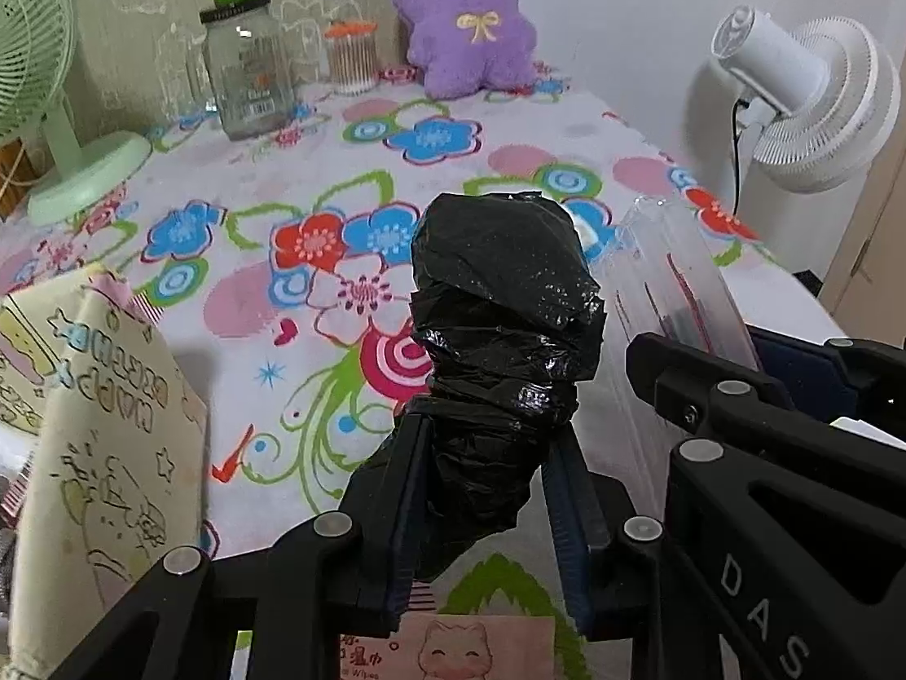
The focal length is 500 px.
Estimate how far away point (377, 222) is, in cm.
32.2
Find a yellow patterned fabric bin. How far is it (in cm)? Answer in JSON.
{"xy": [67, 359], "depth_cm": 11.5}
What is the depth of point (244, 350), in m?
0.246
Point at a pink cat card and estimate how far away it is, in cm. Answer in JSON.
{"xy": [442, 668], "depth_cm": 13.1}
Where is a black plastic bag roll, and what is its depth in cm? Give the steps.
Location: (506, 307)
Edge pixels: (504, 529), (509, 194)
Apparent span = sqrt((509 - 504)**2 + (529 - 194)**2) = 335 px
Actual span ~ 7.9 cm
Distance = focal length * actual span / apparent span = 500 * 7.9 / 335 = 11.8 cm
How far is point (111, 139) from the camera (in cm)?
45.6
